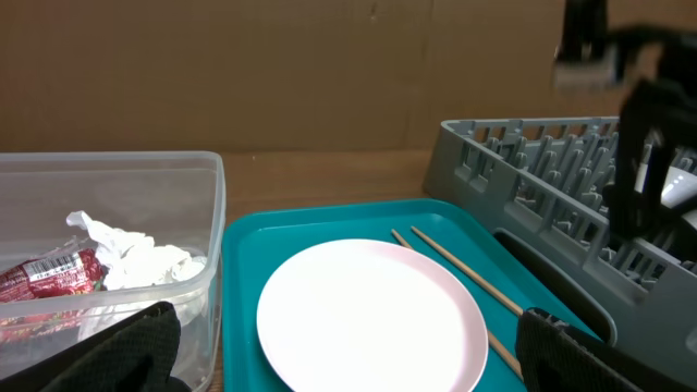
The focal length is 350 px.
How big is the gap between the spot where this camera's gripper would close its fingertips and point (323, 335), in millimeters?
206

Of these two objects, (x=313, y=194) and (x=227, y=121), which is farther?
(x=227, y=121)

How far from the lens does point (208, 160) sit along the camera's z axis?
1.061ft

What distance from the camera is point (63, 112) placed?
20.02 inches

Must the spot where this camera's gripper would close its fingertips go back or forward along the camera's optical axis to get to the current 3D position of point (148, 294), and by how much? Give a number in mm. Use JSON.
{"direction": "forward", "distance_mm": 87}

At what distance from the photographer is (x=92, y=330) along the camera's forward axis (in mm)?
181

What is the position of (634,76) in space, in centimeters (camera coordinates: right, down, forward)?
(16.0, -6.8, 19.7)

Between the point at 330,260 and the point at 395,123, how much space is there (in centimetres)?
37.1

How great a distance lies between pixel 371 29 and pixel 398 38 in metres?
0.047

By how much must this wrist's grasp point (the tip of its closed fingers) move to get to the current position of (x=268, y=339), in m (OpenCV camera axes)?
(-0.060, 0.072, 0.168)

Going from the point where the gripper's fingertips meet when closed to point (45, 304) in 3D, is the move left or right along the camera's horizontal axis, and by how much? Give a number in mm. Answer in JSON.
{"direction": "left", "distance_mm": 146}

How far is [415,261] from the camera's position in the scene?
1.171 feet

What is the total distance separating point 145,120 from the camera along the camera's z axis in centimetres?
54.0

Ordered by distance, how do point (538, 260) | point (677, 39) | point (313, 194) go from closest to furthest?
point (677, 39), point (538, 260), point (313, 194)

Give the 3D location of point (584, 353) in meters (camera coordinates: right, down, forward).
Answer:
(0.047, 0.031, 0.070)

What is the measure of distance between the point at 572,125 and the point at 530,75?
12.8 cm

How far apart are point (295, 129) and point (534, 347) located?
559mm

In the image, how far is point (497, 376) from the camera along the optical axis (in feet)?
0.896

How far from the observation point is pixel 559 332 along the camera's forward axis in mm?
78

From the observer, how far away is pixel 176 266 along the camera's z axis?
294 mm

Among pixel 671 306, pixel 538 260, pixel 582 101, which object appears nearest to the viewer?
pixel 671 306

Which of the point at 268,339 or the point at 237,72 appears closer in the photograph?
the point at 268,339

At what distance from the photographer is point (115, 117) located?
1.732 feet

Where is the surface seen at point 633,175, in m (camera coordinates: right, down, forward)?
(0.161, -0.012, 0.198)

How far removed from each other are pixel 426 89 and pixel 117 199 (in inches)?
19.85

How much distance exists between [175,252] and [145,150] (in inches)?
13.17

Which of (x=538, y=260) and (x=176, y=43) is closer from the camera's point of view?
(x=538, y=260)
